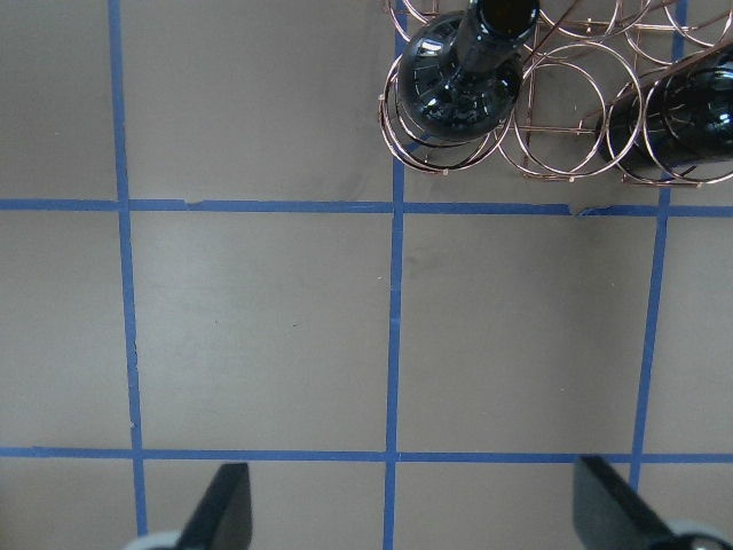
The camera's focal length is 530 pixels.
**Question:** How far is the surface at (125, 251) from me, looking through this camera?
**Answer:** About 477 mm.

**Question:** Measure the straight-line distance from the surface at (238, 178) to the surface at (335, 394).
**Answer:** About 218 mm.

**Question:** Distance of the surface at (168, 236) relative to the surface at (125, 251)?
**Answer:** About 42 mm.

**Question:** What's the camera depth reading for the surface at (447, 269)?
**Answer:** About 480 mm.

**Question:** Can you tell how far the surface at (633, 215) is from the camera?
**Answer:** About 472 mm.

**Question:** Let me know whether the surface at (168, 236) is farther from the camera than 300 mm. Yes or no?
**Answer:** Yes.

